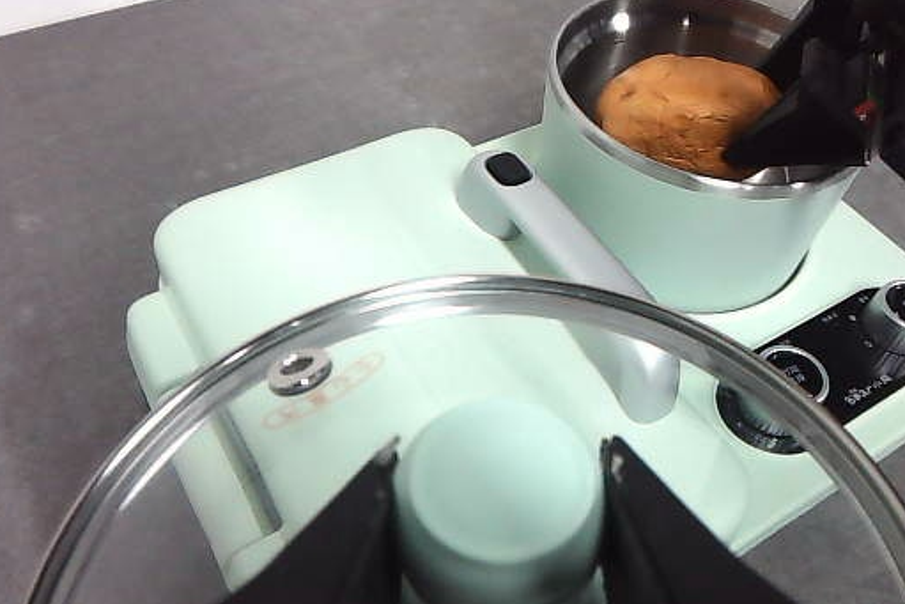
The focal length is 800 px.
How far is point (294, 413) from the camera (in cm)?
31.2
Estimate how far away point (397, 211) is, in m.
0.389
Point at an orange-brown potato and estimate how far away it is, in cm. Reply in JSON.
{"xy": [677, 108], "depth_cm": 38.0}
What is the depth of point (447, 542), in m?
0.103
